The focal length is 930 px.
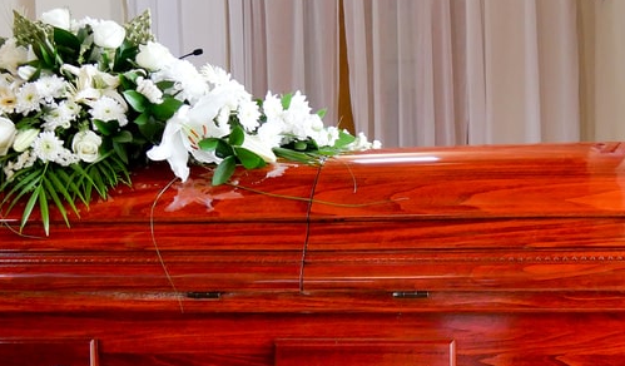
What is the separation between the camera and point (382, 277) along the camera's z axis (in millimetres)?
1261

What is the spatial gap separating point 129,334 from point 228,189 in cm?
26

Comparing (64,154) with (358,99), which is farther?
(358,99)

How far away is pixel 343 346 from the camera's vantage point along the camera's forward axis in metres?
1.28

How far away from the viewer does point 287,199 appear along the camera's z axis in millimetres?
1390

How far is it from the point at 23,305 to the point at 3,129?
27 cm

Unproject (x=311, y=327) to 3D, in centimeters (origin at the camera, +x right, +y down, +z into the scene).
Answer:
(0, 20, 130)

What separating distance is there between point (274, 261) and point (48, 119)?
45 cm

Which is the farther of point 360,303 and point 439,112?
point 439,112

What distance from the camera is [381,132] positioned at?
15.4 ft

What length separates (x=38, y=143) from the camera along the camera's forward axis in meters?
1.45

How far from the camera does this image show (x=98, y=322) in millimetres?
1372

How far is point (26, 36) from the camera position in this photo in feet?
5.17

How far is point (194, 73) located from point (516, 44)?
324cm

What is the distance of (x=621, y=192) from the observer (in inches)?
51.2

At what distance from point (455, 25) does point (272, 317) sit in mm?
3556

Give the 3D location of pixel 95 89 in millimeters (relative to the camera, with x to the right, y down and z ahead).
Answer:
(-342, -147, 1507)

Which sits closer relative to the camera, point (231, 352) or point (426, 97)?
point (231, 352)

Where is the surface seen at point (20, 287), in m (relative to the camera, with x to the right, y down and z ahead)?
(-0.42, 0.15, 1.37)

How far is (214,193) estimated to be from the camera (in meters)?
1.43

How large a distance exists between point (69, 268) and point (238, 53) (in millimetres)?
3508
